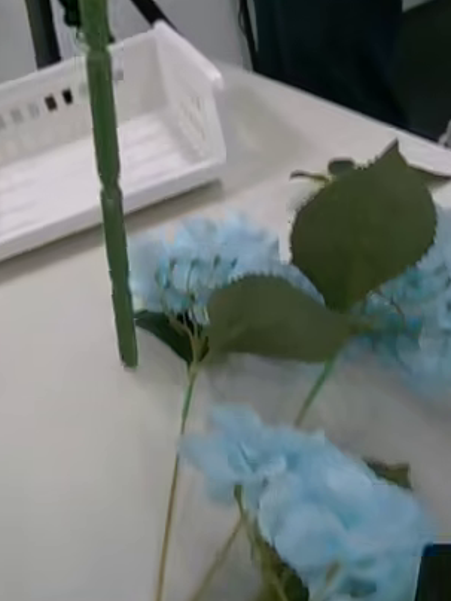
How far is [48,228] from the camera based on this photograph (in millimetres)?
597

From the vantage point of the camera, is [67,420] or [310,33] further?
[310,33]

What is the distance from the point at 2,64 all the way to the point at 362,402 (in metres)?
2.024

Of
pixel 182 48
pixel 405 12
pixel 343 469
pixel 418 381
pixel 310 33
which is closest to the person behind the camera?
pixel 343 469

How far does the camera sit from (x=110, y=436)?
43.2cm

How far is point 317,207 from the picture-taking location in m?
0.340

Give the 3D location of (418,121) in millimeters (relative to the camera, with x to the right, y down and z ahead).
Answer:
(675, -630, 2059)

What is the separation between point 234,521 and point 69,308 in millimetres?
273

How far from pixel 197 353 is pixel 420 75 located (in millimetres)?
2219

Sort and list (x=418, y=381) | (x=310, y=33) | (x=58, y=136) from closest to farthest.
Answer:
1. (x=418, y=381)
2. (x=58, y=136)
3. (x=310, y=33)

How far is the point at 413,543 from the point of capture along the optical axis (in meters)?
0.276

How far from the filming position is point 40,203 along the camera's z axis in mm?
701

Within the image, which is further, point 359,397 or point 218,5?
point 218,5

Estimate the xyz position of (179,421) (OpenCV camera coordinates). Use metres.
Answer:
(-0.034, 0.088, 0.430)

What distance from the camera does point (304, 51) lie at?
1.116 m

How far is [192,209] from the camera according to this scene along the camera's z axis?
2.074 ft

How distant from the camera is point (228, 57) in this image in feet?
7.831

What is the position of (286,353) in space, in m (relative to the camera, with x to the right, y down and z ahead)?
(0.040, 0.035, 0.394)

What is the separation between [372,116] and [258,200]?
26.66 inches

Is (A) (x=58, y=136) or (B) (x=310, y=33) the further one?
(B) (x=310, y=33)

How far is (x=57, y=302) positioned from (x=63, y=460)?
185 millimetres

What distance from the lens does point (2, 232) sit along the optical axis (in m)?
0.670

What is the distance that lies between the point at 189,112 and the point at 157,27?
0.452ft
